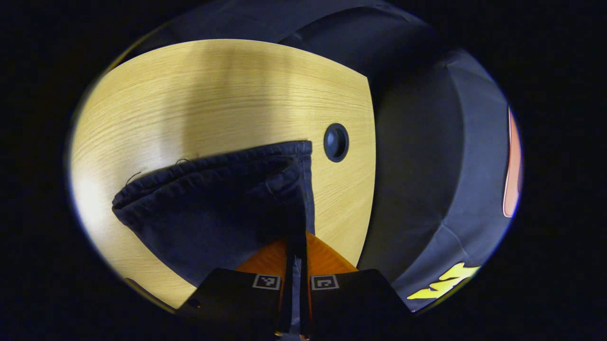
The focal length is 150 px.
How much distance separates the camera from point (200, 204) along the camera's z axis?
102mm

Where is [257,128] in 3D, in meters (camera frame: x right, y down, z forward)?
(-0.041, -0.047, 0.131)

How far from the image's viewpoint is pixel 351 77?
0.219m

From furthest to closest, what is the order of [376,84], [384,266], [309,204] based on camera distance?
[384,266] → [376,84] → [309,204]

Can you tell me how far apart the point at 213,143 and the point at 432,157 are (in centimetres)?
31.9

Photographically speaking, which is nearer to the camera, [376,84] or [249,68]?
[249,68]

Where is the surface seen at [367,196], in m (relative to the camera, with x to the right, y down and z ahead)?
(0.149, 0.061, 0.319)

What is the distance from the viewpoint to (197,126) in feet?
0.311

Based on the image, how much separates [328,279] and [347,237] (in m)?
0.275

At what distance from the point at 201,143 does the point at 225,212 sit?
0.229ft

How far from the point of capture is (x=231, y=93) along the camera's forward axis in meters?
0.106

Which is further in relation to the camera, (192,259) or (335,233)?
(335,233)

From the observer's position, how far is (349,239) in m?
0.312

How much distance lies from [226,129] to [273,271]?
12.7 centimetres

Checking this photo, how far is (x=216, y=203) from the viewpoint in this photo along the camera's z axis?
111 mm

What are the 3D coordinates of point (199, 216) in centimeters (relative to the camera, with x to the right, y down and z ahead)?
(-8.6, 4.1, 10.1)

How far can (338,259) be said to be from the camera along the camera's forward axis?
90mm

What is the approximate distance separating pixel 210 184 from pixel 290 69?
0.162 metres

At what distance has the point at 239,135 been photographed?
0.121 meters

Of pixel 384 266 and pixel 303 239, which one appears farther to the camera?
pixel 384 266

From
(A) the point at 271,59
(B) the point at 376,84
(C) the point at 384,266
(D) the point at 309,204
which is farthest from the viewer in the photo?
(C) the point at 384,266

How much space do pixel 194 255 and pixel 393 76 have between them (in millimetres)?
444

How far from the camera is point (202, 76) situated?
82mm
